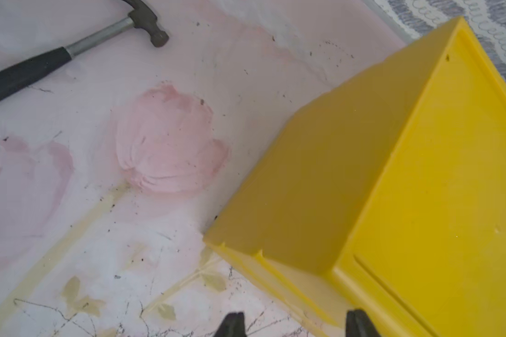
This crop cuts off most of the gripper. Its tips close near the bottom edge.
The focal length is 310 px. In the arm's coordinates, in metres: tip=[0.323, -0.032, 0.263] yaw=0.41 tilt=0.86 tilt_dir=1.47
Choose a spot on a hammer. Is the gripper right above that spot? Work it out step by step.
Hammer: pixel (67, 52)
Spot straight below the gripper: (173, 270)
Error right in the picture: about -0.110 m
Error up in the picture: about 0.183 m
Picture right, in the arm's axes = (cos(yaw), sin(yaw)) = (cos(0.41), sin(0.41)) = (0.917, 0.399)
Picture up, in the arm's axes = (-sin(yaw), cos(yaw)) = (-0.399, 0.917)
Move = error right * picture right + error up * picture up = -0.110 * (0.917, 0.399) + 0.183 * (-0.399, 0.917) = (-0.174, 0.124) m
Target = tip + move = (0.323, -0.032) + (-0.174, 0.124) = (0.149, 0.092) m
Length of the move = sqrt((-0.174)^2 + 0.124^2) = 0.214 m
Lined up (within 0.02 m)? 0.214 >= 0.02, so no
